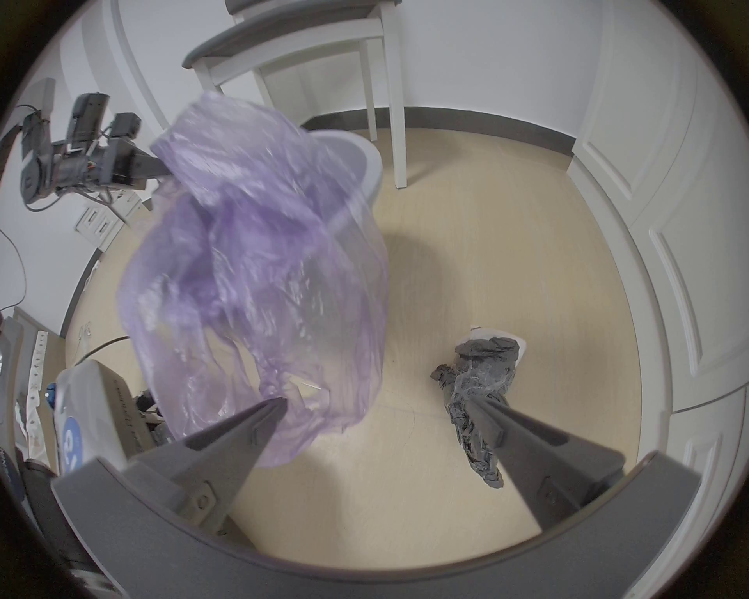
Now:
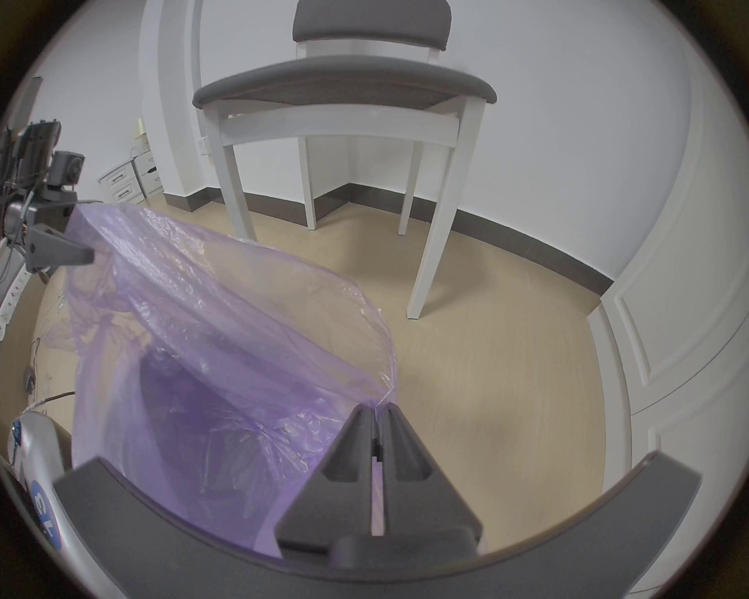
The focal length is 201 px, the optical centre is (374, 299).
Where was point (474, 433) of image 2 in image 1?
[484, 251]
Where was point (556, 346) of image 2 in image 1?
[540, 190]
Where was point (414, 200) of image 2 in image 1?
[376, 111]
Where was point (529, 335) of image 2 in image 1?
[512, 184]
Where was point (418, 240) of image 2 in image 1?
[391, 141]
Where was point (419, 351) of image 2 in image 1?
[415, 206]
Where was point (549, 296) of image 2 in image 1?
[525, 158]
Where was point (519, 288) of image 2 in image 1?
[493, 155]
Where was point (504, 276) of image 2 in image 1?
[477, 149]
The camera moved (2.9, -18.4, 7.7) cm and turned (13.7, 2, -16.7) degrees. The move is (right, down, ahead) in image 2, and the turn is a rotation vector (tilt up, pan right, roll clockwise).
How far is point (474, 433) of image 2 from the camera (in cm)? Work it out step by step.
Match in image 1: (484, 251)
Lens distortion: too large to triangulate
Depth by eye ≈ 29.9 cm
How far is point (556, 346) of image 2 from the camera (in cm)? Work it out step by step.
Match in image 1: (540, 190)
Lens distortion: too large to triangulate
Depth by eye ≈ 42.6 cm
